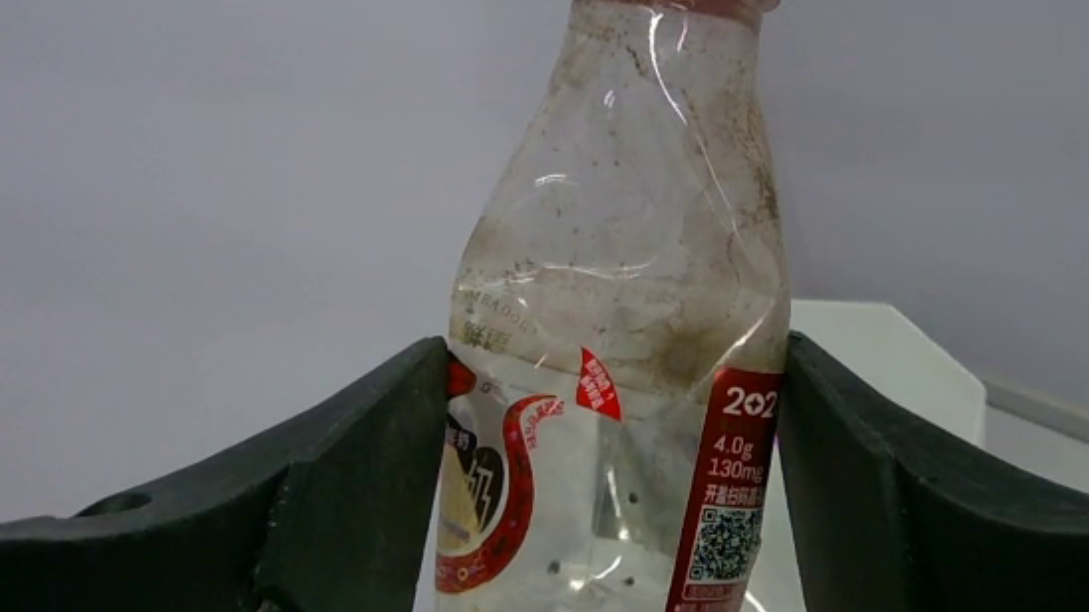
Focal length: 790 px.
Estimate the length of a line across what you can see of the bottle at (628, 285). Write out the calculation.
Actual size: about 5.7 cm
Endpoints: (460, 269), (790, 301)
Apparent size = sqrt((790 - 460)^2 + (301 - 269)^2) = 332 px
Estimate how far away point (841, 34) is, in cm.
68.9
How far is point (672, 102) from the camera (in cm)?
13.0
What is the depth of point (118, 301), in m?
0.47
